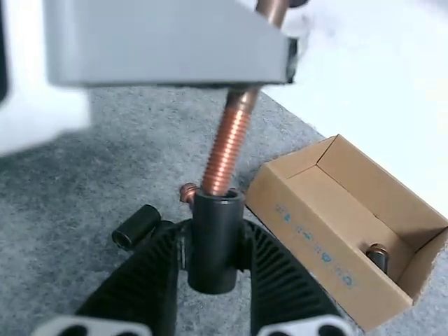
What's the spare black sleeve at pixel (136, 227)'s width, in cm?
About 1.8 centimetres.
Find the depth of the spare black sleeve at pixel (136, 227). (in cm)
About 22.6 centimetres.
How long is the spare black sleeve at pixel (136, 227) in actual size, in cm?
About 3.8 centimetres.
